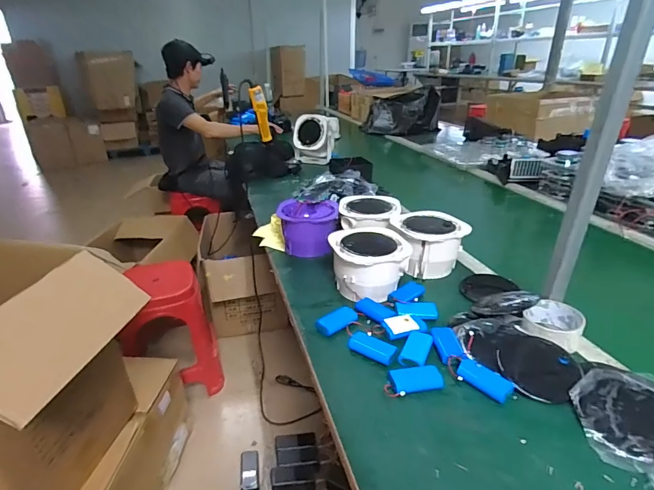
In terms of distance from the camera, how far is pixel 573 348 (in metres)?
0.62

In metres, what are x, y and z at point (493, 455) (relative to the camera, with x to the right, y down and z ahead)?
(0.190, 0.241, 0.468)

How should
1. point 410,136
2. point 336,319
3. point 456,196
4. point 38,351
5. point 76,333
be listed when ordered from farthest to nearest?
point 410,136, point 456,196, point 76,333, point 38,351, point 336,319

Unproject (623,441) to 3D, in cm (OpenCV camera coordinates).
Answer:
(34.2, 22.7, 48.2)

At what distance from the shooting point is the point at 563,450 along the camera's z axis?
475 mm

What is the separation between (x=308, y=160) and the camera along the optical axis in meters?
1.84

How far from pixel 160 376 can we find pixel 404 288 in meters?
0.86

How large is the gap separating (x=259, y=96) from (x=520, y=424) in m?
1.18

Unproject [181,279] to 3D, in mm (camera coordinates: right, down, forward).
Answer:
(-597, 142, 1587)

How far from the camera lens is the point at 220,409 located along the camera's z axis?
148.6 cm

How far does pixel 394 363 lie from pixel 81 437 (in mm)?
750

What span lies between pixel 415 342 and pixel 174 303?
1.07 m

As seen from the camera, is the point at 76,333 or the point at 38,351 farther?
the point at 76,333

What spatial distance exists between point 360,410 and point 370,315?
0.635 feet

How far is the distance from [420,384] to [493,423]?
9.4 centimetres

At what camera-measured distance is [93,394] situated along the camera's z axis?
0.87 meters

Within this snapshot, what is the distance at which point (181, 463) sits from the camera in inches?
48.71

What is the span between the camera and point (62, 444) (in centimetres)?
80.9

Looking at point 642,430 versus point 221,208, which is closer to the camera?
point 642,430

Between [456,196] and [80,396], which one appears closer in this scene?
[80,396]

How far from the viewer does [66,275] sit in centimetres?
83.1

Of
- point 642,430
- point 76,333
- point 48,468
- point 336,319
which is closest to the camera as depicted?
point 642,430

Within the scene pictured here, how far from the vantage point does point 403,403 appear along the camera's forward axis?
529 millimetres
